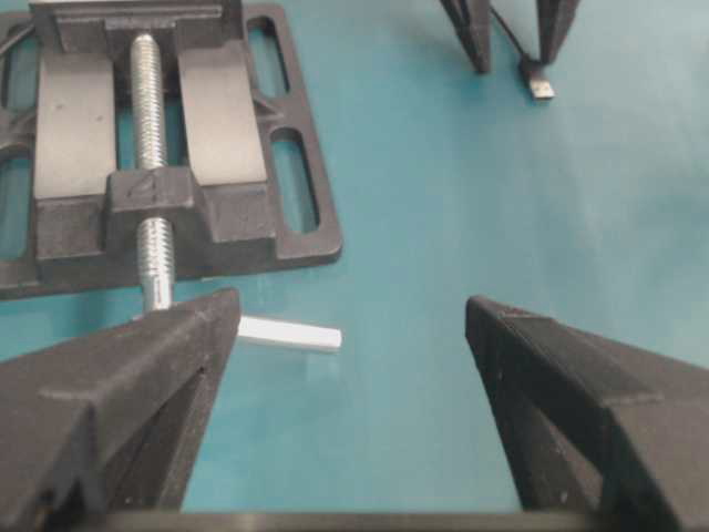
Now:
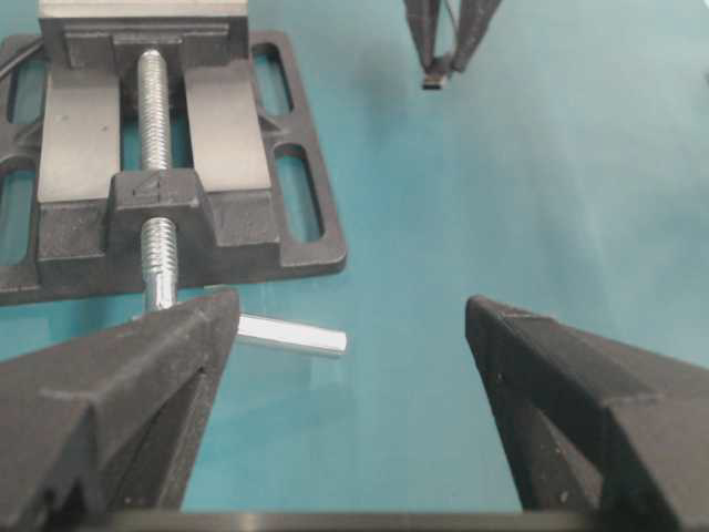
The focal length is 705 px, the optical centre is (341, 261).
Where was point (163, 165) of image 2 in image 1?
[158, 162]
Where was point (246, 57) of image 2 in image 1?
[240, 37]
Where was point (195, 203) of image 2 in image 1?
[190, 203]
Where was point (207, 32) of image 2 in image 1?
[200, 15]
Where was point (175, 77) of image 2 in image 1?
[169, 58]
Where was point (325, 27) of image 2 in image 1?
out of view
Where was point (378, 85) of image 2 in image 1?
[375, 64]
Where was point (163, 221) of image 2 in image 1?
[159, 221]
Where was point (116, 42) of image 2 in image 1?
[108, 27]
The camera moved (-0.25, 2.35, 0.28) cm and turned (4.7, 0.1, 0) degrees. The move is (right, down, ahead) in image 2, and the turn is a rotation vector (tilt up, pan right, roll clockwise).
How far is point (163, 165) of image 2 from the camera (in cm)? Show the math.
Match in image 1: (158, 162)
Lens distortion: small
Without the rotation = (158, 162) rotated by (-4.7, -0.1, 0) degrees = (158, 220)
Shift in y = 220 - 165 = 55 px
Pixels from centre = 220 - 261 = -41 px
Depth = (focal length × move down - pixels from centre × move ahead) / shift = (705 × 2.35 - (-41) × 0.28) / 55 = (1656.75 - (-11.48)) / 55 = 1668.23 / 55 = 30.3 cm
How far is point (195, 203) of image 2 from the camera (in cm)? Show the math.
Match in image 1: (190, 203)
Lens distortion: small
Without the rotation = (190, 203) rotated by (-4.7, -0.1, 0) degrees = (189, 261)
Shift in y = 261 - 203 = 58 px
Pixels from centre = 261 - 261 = 0 px
Depth = (focal length × move down - pixels from centre × move ahead) / shift = (705 × 2.35 - 0 × 0.28) / 58 = (1656.75 - 0) / 58 = 1656.75 / 58 = 28.6 cm
